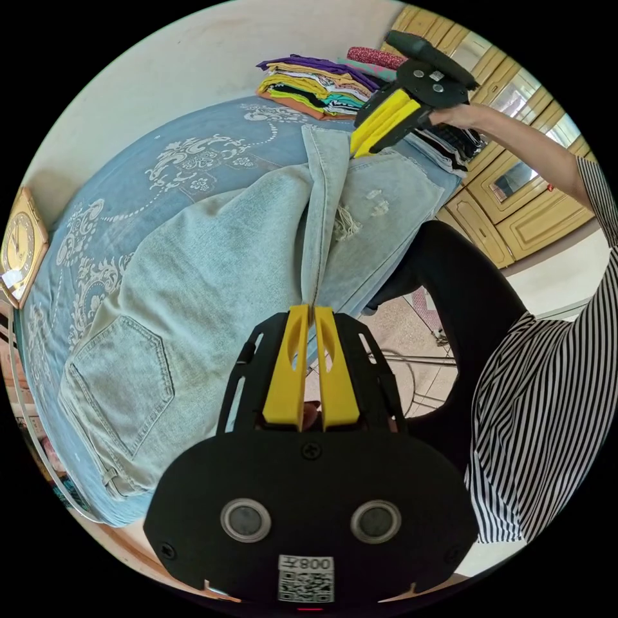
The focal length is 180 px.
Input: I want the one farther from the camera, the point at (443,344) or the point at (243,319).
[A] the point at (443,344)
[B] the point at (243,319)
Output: A
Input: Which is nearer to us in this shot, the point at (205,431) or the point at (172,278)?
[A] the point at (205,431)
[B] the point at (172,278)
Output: A
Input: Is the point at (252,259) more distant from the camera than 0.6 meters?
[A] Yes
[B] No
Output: B
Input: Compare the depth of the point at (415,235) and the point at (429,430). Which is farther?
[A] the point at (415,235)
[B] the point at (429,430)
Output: A
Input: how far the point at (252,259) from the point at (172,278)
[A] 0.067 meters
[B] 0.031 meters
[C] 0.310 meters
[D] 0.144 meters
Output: D
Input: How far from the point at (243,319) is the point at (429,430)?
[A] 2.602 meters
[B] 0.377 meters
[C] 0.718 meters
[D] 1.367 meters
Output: B
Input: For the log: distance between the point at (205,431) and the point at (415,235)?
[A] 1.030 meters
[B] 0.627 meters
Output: B
